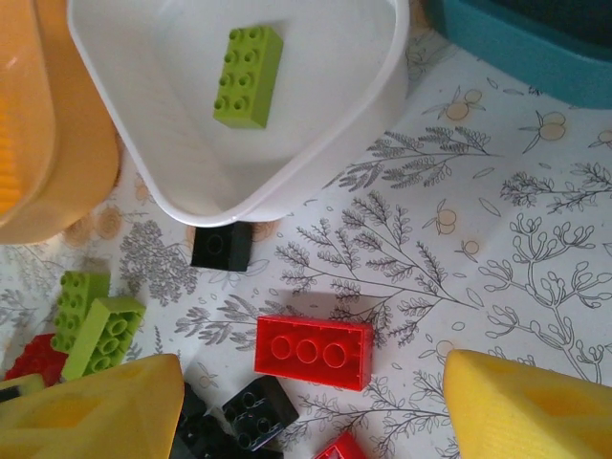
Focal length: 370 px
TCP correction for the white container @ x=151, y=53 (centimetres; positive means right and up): (-12.9, 7.4)
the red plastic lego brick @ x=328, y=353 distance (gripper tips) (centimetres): 11.0
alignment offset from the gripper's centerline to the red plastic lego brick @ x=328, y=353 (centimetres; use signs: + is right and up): (1.0, -7.2)
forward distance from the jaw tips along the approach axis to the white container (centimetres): 27.1
